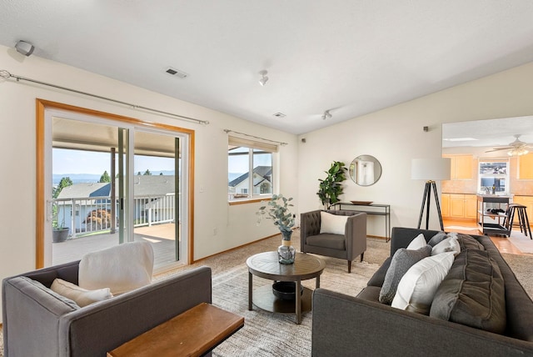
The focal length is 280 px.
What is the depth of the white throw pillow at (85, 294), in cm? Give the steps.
Edge pixels: (50, 285), (112, 297)
Actual size ≈ 31.0 cm
Apparent size = √((112 - 50)² + (297 - 285)²) = 63 px
Depth = focal length × actual size / apparent size = 280 × 31.0 / 63 = 137.8 cm
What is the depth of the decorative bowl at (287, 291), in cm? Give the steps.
Edge pixels: (272, 291), (303, 291)
Actual size ≈ 31.3 cm
Apparent size = 303 - 272 = 31 px
Depth = focal length × actual size / apparent size = 280 × 31.3 / 31 = 282.7 cm
